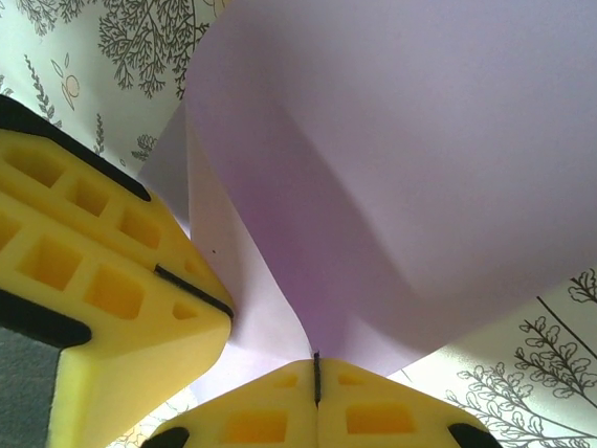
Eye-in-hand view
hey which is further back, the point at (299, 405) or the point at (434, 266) the point at (434, 266)
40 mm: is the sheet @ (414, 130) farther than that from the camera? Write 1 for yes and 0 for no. 1
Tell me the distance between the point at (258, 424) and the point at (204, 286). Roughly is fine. 34 mm
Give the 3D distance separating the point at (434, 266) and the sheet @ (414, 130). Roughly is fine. 32 mm
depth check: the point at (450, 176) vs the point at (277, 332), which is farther the point at (277, 332)
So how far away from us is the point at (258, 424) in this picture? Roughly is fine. 71 mm
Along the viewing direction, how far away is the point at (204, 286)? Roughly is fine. 94 mm
